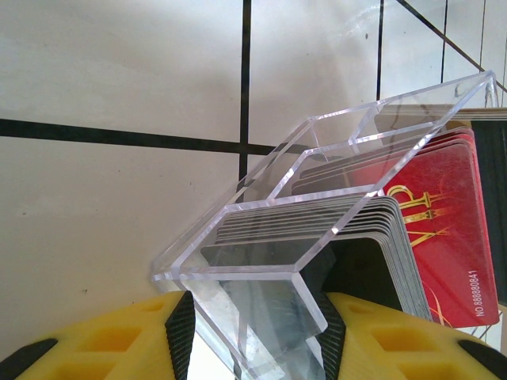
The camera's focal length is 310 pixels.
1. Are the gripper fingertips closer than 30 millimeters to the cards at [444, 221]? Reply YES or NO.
NO
